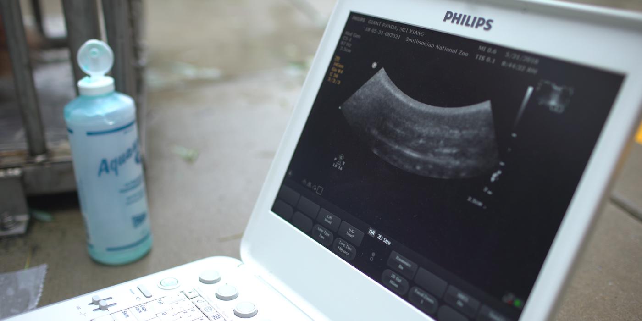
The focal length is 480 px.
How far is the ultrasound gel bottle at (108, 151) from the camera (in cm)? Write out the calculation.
Edge pixels: (91, 38), (121, 264)
Actual size ≈ 31.7 cm
Size in pixels = √((121 − 91)² + (264 − 38)²) = 228 px
Distance = focal length × actual size ÷ size in pixels = 480 × 31.7 ÷ 228 = 66.7 cm
